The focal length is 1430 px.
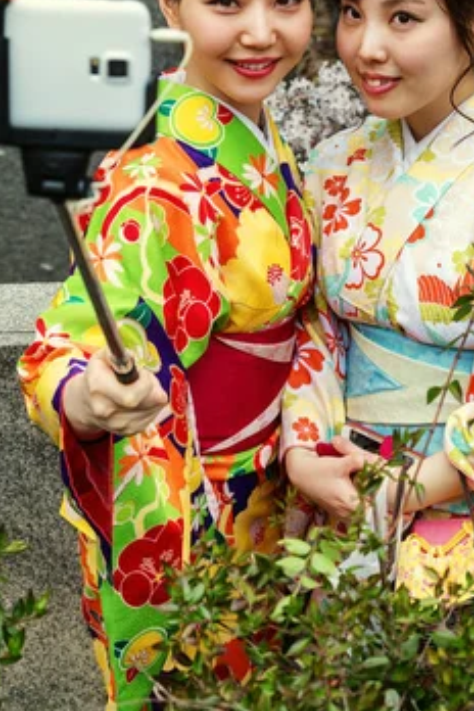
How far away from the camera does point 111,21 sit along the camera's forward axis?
1510 mm

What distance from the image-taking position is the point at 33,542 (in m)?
3.41

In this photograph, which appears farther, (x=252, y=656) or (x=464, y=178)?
(x=464, y=178)

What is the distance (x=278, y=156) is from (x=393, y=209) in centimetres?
25

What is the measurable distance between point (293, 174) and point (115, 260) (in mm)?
511

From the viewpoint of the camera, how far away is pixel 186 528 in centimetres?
251

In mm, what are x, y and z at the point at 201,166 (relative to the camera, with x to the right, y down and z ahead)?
(-63, -334, 2515)

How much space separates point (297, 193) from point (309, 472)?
21.2 inches

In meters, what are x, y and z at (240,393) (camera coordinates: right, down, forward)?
(0.01, 0.07, 2.66)

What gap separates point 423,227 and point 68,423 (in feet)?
2.41

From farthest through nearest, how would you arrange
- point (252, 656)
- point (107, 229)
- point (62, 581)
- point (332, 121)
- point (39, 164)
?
point (332, 121) > point (62, 581) > point (107, 229) > point (252, 656) > point (39, 164)

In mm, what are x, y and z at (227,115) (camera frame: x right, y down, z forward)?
(-17, -435, 2573)

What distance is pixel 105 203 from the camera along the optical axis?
2423 millimetres

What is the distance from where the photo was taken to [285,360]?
272 cm

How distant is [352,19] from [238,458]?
831 millimetres

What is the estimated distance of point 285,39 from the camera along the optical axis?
98.3 inches

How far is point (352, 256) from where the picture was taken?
2.62 metres

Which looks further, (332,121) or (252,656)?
(332,121)

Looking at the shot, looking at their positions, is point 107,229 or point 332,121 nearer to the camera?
point 107,229

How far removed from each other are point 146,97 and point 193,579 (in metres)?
0.64

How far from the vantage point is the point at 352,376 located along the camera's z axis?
8.88ft

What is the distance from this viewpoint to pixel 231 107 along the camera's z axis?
2580 mm

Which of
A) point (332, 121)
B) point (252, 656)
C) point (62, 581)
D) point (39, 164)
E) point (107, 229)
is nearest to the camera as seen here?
point (39, 164)
